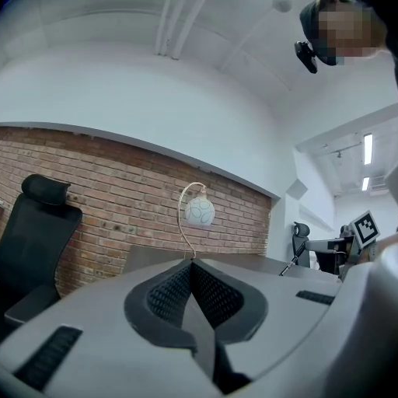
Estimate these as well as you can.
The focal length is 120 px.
Input: What's the z-distance of the spot at (257, 251) from the camera (cm)?
Output: 117.7 cm
Input: Which is the closer of the two, the spot at (268, 130) or the spot at (151, 220)?
Output: the spot at (151, 220)
Input: Estimate how far from the lens the spot at (109, 229) is. Measure in cm.
Output: 62.2 cm
Input: Tell me the distance from the viewpoint to the spot at (132, 125). Measure in cm.
Output: 64.1 cm
